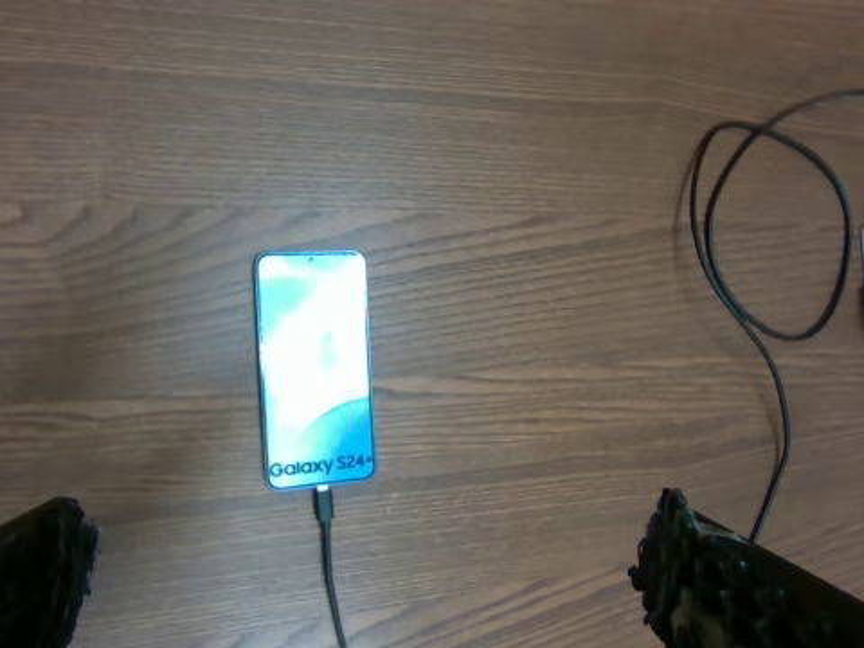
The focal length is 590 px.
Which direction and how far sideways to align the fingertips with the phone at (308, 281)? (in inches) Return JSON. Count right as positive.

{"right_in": -1.8}

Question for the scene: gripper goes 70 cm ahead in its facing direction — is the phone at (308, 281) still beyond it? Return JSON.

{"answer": false}

